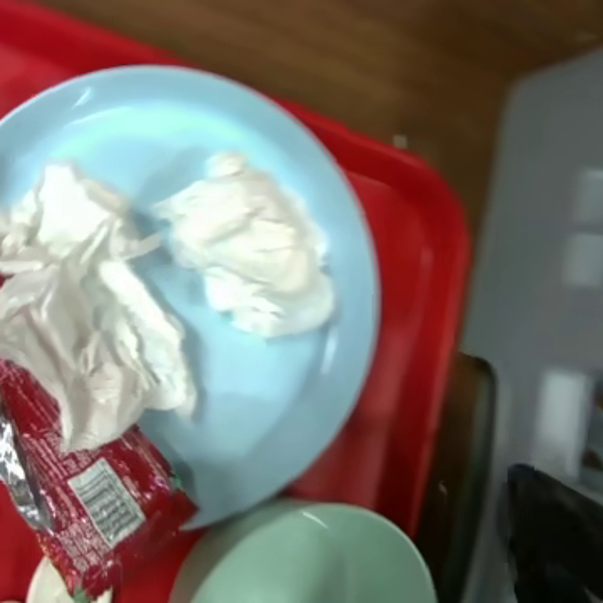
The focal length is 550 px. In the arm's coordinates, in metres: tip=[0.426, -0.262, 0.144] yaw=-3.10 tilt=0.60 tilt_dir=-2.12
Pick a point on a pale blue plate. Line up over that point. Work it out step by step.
Pale blue plate: pixel (133, 119)
Where the gripper would land: (129, 405)
Offset right in the picture ≈ 0.005 m
Offset up in the picture ≈ 0.115 m
Picture right, in the arm's axes = (cos(yaw), sin(yaw)) = (cos(-3.10), sin(-3.10)) = (-0.999, -0.042)
Picture up, in the arm's axes = (-sin(yaw), cos(yaw)) = (0.042, -0.999)
Move = offset right · picture right + offset up · picture up = 0.005 · (-0.999, -0.042) + 0.115 · (0.042, -0.999) = (0.000, -0.115) m
Target = tip + move = (0.426, -0.262) + (0.000, -0.115) = (0.426, -0.377) m
Distance to move = √(0.000² + (-0.115)²) = 0.115 m
Lined up to begin with (within 0.02 m)? 0.115 ≥ 0.02, so no
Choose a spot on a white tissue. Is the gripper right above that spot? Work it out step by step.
White tissue: pixel (81, 327)
Where the gripper would land: (129, 405)
Offset right in the picture ≈ -0.018 m
Offset up in the picture ≈ 0.028 m
Picture right, in the arm's axes = (cos(yaw), sin(yaw)) = (cos(-3.10), sin(-3.10)) = (-0.999, -0.042)
Picture up, in the arm's axes = (-sin(yaw), cos(yaw)) = (0.042, -0.999)
Move = offset right · picture right + offset up · picture up = -0.018 · (-0.999, -0.042) + 0.028 · (0.042, -0.999) = (0.019, -0.027) m
Target = tip + move = (0.426, -0.262) + (0.019, -0.027) = (0.445, -0.289) m
Distance to move = √(0.019² + (-0.027)²) = 0.033 m
Lined up (within 0.02 m)? 0.033 ≥ 0.02, so no
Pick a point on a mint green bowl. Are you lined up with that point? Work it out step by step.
Mint green bowl: pixel (304, 551)
Where the gripper would land: (129, 405)
Offset right in the picture ≈ 0.089 m
Offset up in the picture ≈ -0.079 m
Picture right, in the arm's axes = (cos(yaw), sin(yaw)) = (cos(-3.10), sin(-3.10)) = (-0.999, -0.042)
Picture up, in the arm's axes = (-sin(yaw), cos(yaw)) = (0.042, -0.999)
Move = offset right · picture right + offset up · picture up = 0.089 · (-0.999, -0.042) + (-0.079) · (0.042, -0.999) = (-0.092, 0.075) m
Target = tip + move = (0.426, -0.262) + (-0.092, 0.075) = (0.334, -0.187) m
Distance to move = √((-0.092)² + 0.075²) = 0.119 m
Lined up (within 0.02 m)? 0.119 ≥ 0.02, so no
